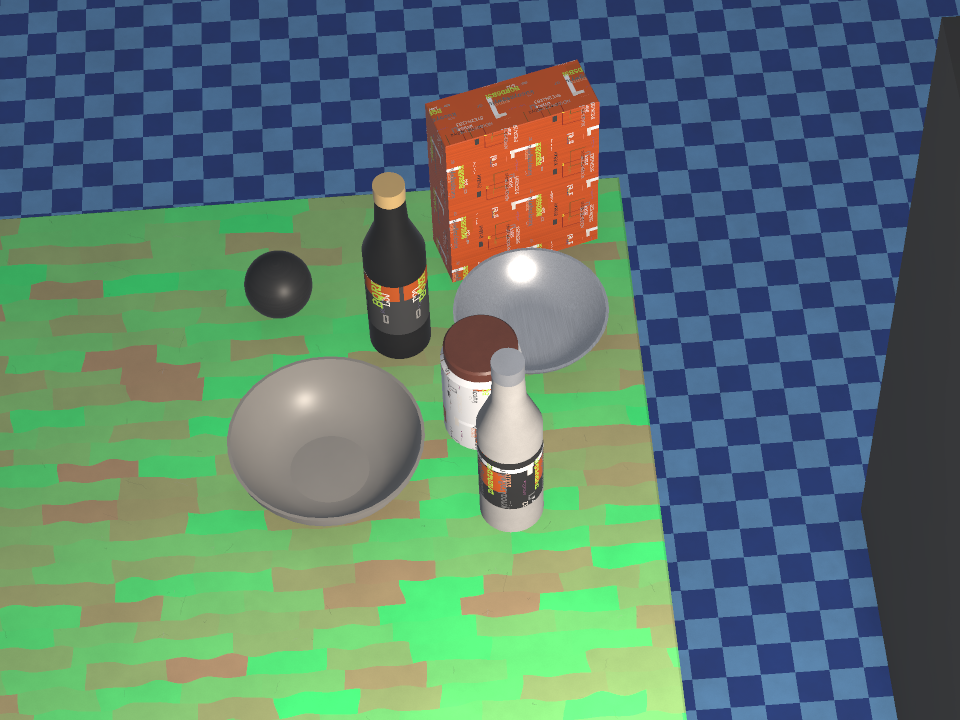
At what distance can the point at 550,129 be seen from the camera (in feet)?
8.525

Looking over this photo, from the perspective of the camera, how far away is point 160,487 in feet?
8.539

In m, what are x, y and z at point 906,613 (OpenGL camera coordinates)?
(0.479, -0.285, -3.099)

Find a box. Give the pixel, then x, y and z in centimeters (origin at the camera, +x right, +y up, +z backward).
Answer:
(514, 166), at (3.3, 18.4, -262.3)

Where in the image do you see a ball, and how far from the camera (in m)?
(278, 284), 2.664 m

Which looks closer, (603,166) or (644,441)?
(644,441)

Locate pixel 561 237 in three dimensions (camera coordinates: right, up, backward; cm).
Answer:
(8.1, 12.2, -273.9)

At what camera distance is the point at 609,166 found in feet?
12.159

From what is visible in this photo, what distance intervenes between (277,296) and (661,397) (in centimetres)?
92.9

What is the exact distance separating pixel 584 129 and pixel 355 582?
0.480 m

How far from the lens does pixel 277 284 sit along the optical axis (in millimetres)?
2664

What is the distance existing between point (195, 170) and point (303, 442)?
116.6cm

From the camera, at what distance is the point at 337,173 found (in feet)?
12.173

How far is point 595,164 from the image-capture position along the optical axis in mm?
2665

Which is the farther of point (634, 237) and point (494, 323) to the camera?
point (634, 237)

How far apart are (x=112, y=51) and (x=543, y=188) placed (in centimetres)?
134.0

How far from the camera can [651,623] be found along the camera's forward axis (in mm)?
2504

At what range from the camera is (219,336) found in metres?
2.703

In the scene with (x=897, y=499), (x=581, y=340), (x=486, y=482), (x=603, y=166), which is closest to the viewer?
(x=486, y=482)
